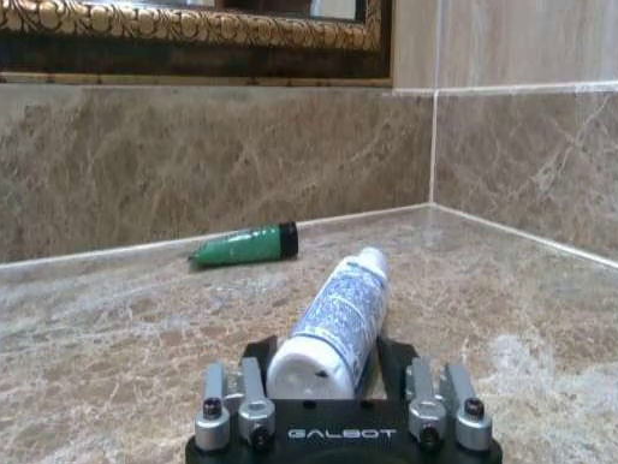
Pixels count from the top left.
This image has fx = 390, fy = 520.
### What's the distance to the green tube at (243, 248) from the camera position?
The green tube at (243, 248) sits about 0.361 metres away.

### Quick one: depth of the surface at (65, 159)?
0.368 metres.

### depth from camera for the surface at (501, 180)
0.457 metres from the camera.

### How far is the surface at (325, 89) from where the picture was taken?
Approximately 0.471 metres.

### Report the depth value at the surface at (434, 320).
Estimated at 0.274 metres.

